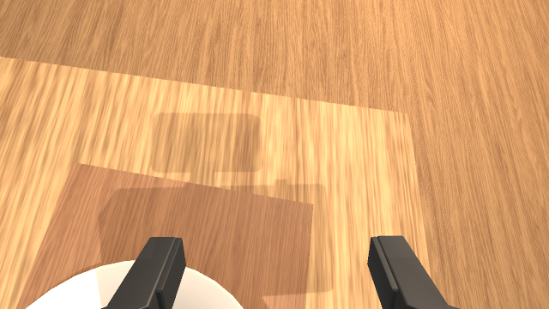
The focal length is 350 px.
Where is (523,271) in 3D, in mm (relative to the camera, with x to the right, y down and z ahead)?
(774, 364, 1073)

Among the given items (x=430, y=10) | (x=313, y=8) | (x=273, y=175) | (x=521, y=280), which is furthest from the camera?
(x=430, y=10)

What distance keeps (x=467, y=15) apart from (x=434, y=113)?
579 millimetres

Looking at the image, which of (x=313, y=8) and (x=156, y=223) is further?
(x=313, y=8)

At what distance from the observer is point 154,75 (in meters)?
1.091

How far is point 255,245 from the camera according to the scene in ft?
1.062

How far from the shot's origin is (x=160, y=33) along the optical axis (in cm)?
115.5

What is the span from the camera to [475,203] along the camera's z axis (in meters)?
1.135

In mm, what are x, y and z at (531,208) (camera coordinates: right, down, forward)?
(870, 182, 1171)

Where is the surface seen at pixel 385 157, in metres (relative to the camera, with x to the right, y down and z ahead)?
(0.125, 0.003, 0.389)

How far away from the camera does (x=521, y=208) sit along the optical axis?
3.817 ft

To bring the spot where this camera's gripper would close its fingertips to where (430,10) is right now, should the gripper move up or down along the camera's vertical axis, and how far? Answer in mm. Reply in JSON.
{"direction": "up", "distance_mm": 636}

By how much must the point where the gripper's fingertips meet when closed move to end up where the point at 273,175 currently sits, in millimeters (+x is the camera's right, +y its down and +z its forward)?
(-2, -7, 252)

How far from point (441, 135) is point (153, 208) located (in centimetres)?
114.4

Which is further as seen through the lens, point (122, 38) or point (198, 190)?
point (122, 38)

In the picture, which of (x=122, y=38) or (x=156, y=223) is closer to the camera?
(x=156, y=223)

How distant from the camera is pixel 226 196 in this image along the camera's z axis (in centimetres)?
33.6

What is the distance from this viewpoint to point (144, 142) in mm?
342

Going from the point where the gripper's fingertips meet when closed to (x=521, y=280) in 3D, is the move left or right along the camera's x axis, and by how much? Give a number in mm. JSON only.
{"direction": "right", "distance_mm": 759}

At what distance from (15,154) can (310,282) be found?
295 mm

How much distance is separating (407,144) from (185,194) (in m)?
0.255

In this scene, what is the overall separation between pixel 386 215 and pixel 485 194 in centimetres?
99.0

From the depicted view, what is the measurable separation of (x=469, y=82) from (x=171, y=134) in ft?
4.394

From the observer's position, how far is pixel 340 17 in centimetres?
134.5

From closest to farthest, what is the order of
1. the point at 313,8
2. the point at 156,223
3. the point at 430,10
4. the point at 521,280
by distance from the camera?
the point at 156,223 → the point at 521,280 → the point at 313,8 → the point at 430,10

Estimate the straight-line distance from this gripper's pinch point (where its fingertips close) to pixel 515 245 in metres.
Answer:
1.290

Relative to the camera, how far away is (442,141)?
120.8cm
